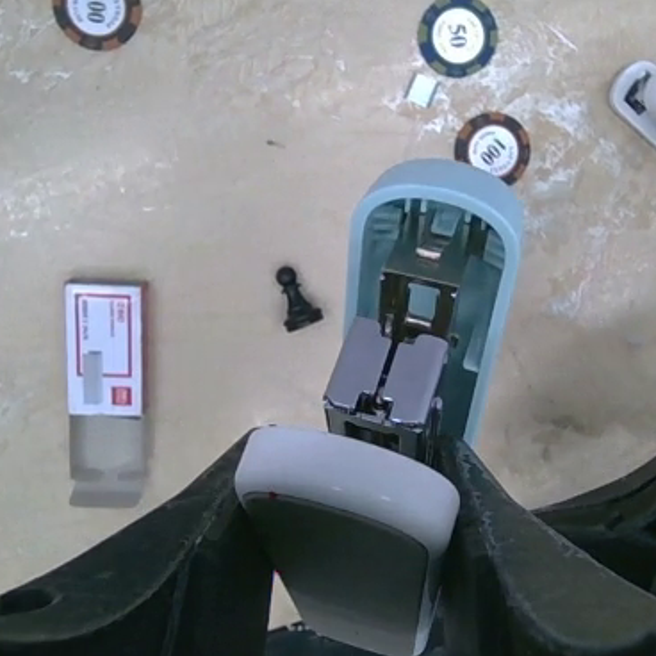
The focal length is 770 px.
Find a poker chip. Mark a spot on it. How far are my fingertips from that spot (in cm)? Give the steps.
Where the fingertips would meet: at (359, 446), depth: about 14.8 cm
Poker chip: at (459, 29), depth: about 38.0 cm
Ahead = object depth - fingertip depth = 38.0 - 14.8 = 23.2 cm
Right of the fingertips: about 3.7 cm
Down from the fingertips: about -16.9 cm
Distance = sqrt(ahead^2 + right^2 + down^2) = sqrt(23.2^2 + 3.7^2 + (-16.9)^2) = 28.9 cm
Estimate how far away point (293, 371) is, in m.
0.412
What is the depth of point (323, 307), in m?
0.406
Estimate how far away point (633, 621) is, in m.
0.064
